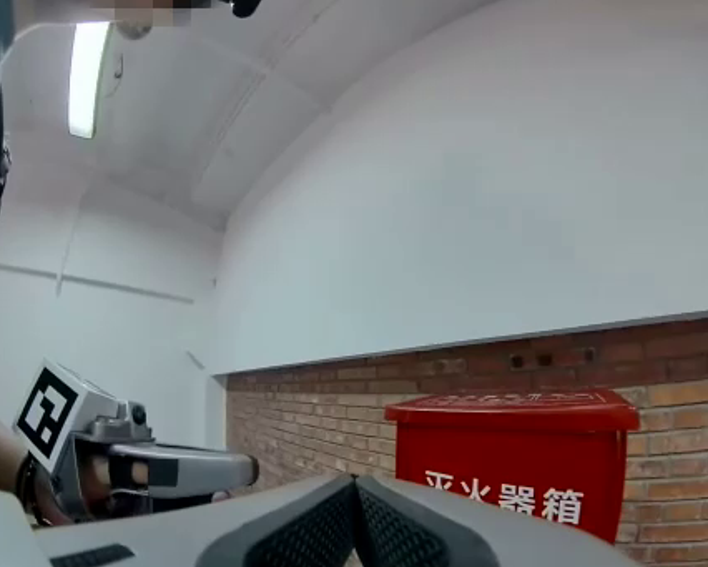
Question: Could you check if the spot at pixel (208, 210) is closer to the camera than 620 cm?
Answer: yes

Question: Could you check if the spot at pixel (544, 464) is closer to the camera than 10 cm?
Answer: no

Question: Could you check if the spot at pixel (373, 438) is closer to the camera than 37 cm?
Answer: no

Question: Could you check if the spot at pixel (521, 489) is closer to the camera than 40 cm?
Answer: yes

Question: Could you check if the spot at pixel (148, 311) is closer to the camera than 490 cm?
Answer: yes

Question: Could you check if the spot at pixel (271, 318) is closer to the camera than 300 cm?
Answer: yes

